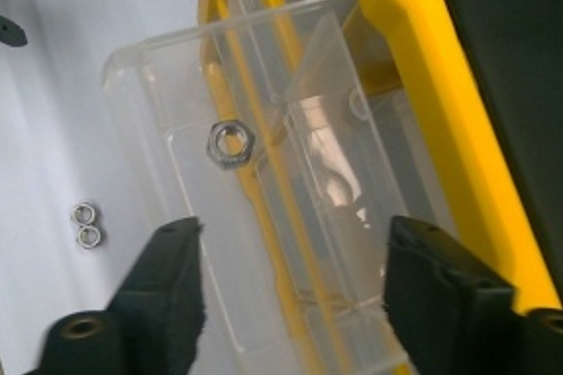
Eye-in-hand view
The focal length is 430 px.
The real width of the nut is roughly 2.1 centimeters.
In camera coordinates, the nut has a depth of 19.8 centimeters.
